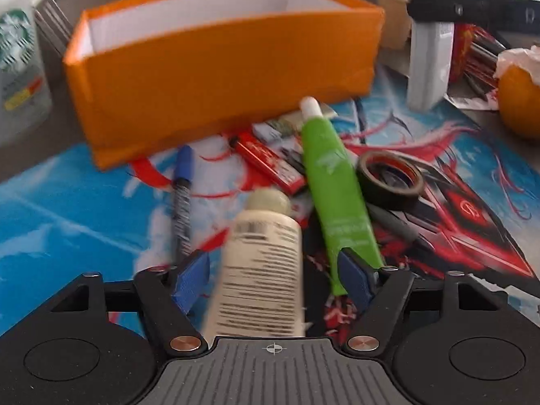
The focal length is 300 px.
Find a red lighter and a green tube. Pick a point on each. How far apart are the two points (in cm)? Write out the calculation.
Red lighter: pixel (267, 159), depth ≈ 23.3 cm
Green tube: pixel (332, 181), depth ≈ 20.1 cm
Offset in the image plane ≈ 4.7 cm
Depth offset = 23.3 - 20.1 = 3.2 cm
Straight-line distance = sqrt(offset in the image plane^2 + depth offset^2) = sqrt(4.7^2 + 3.2^2) = 5.7 cm
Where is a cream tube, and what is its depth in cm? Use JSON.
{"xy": [263, 266], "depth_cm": 12.9}
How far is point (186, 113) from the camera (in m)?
0.229
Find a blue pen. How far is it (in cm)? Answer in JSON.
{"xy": [182, 193], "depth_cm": 20.4}
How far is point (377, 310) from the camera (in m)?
0.071
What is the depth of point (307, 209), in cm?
21.2
